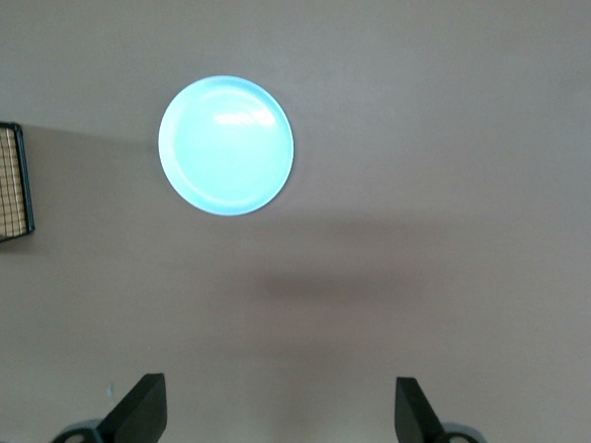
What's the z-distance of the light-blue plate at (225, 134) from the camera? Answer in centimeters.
54.4 centimetres
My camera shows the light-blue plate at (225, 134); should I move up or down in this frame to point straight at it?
Up
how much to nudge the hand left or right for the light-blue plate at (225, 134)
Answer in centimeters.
Left: 10.4 centimetres
